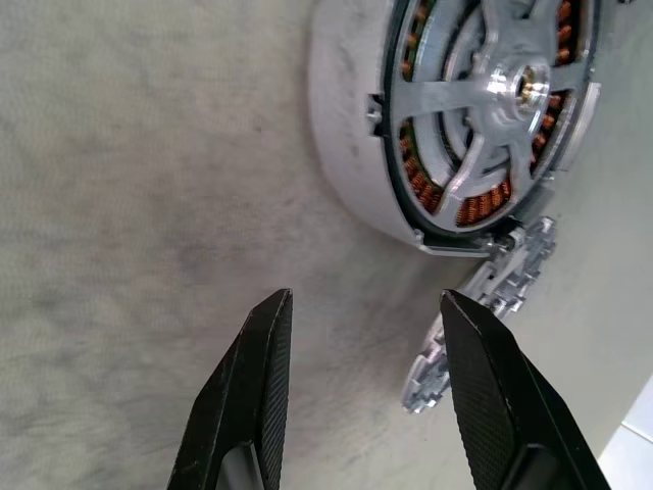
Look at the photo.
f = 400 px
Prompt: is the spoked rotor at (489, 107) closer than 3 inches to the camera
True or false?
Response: false

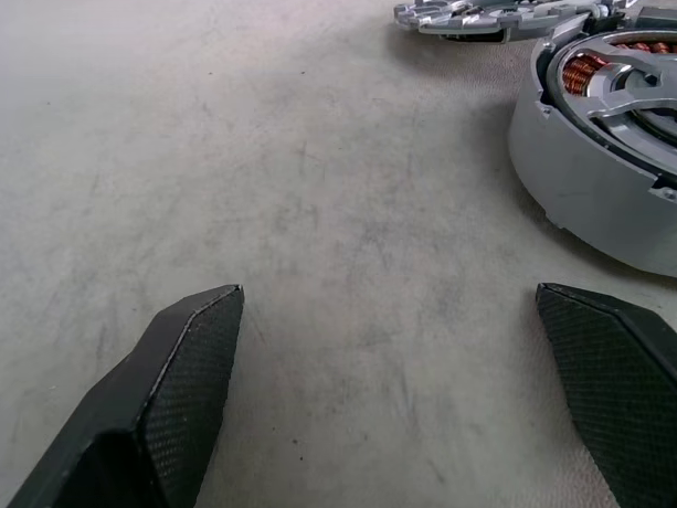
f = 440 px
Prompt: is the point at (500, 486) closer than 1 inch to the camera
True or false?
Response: false

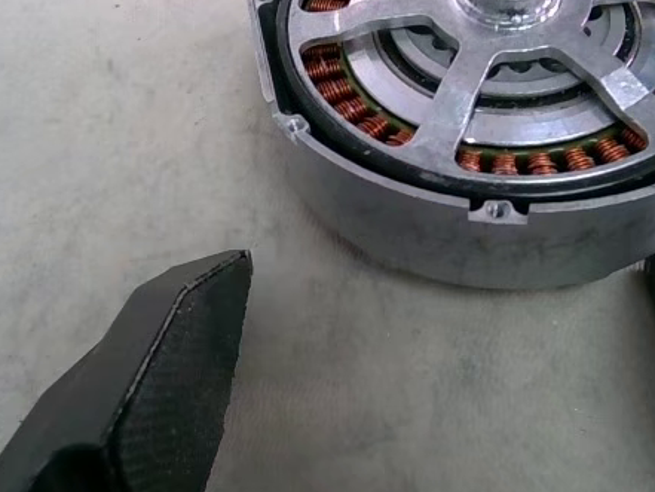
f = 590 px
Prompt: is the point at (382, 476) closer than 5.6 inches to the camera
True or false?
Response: true

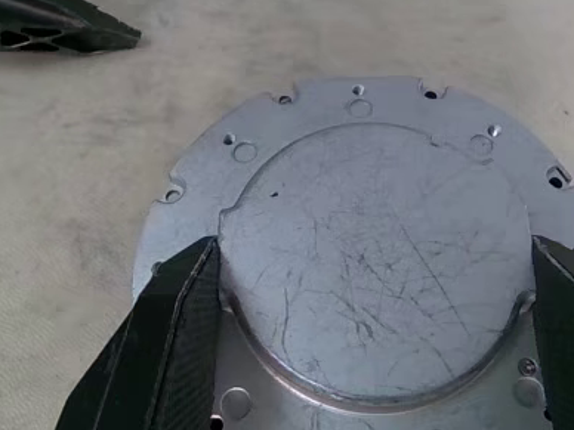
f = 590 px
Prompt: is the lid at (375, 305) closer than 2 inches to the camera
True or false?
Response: false

